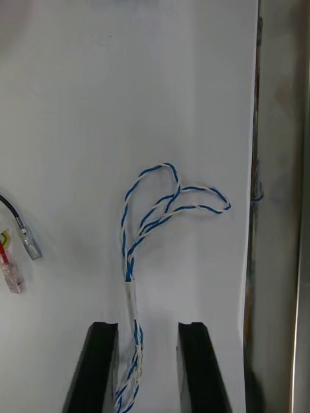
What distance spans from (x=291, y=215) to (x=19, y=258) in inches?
5.06

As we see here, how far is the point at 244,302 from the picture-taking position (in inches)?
5.46

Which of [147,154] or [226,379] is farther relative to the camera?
[226,379]

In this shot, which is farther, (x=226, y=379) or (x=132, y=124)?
(x=226, y=379)

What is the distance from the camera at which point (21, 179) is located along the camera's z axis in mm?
120

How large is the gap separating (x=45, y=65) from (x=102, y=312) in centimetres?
12.4

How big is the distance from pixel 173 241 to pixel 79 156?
0.205 ft

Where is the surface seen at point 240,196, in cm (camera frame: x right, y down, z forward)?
(4.6, -0.5, 13.0)

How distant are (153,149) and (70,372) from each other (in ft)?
0.418

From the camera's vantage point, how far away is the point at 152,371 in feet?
0.464

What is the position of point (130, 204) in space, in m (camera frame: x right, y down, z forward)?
(-0.009, -0.001, 0.126)

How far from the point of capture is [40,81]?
114mm

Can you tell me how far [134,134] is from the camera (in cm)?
12.1

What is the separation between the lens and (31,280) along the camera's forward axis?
128mm

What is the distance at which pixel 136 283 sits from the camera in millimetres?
133

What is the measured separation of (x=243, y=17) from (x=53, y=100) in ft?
0.312

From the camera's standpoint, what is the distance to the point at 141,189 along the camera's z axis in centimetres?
12.5

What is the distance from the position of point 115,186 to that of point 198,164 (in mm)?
42

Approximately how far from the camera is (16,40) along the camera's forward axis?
0.362 feet

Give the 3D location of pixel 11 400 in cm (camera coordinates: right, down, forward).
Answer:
(-7.6, 10.6, 13.8)

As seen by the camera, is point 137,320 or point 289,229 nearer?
point 289,229
